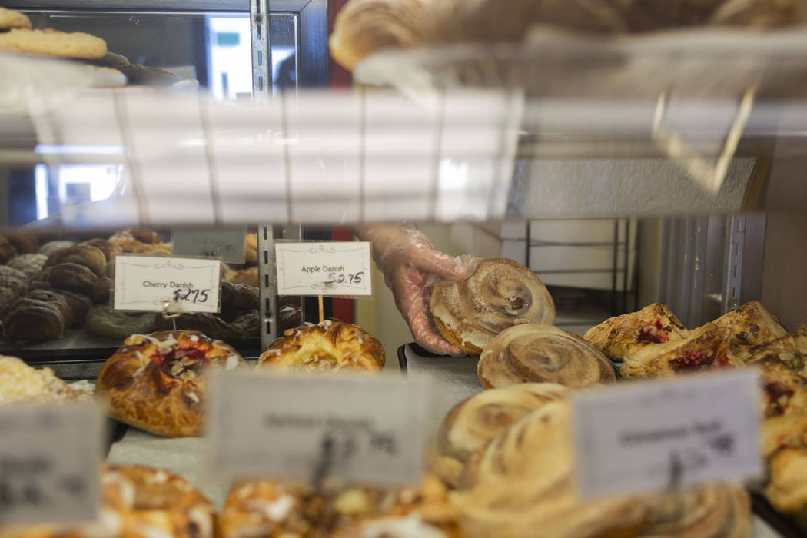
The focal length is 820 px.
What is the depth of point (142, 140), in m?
0.476
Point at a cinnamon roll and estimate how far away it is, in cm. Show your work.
Pixel: (542, 359)
Opposite edges: (482, 356), (609, 362)
Size in pixels = √((609 - 482)² + (362 - 356)²) = 127 px
Actual size ≈ 9.7 cm
Distance from the camera = focal length × actual size / size in pixels = 820 × 9.7 / 127 = 62.6 cm
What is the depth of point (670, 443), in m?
0.415
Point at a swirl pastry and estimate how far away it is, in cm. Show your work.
Pixel: (164, 380)
Opposite edges: (107, 400), (237, 353)
Size in pixels = √((237 - 107)² + (400 - 353)²) = 138 px
Actual size ≈ 10.2 cm
Distance from the camera = focal length × actual size / size in pixels = 820 × 10.2 / 138 = 60.6 cm
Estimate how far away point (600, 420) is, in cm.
40.6
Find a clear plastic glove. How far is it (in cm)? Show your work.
Pixel: (413, 278)
Opposite edges: (390, 225), (447, 354)
Size in pixels = √((447 - 390)² + (354 - 225)²) = 141 px
Actual size ≈ 12.8 cm
Distance from the camera = focal length × actual size / size in pixels = 820 × 12.8 / 141 = 74.4 cm
